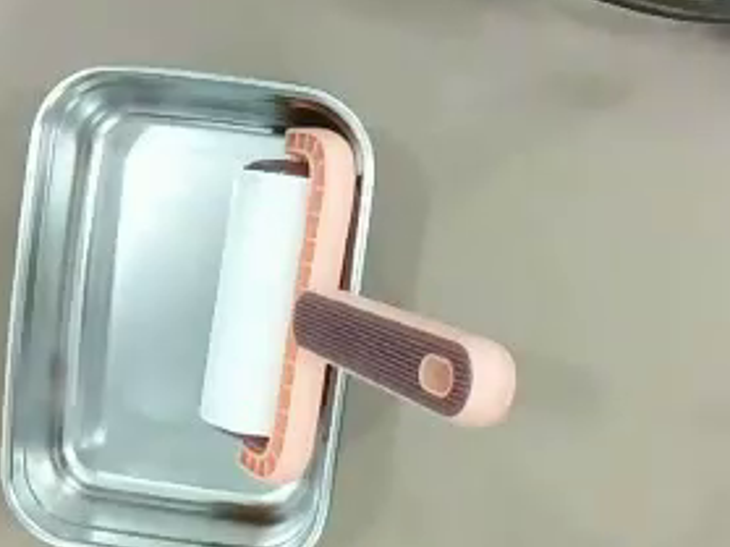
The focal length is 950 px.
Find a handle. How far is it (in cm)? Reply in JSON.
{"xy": [430, 362], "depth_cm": 25.7}
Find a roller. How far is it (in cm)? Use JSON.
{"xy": [286, 320], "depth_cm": 34.7}
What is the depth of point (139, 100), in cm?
36.6
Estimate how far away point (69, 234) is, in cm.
37.7
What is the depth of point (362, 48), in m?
0.39
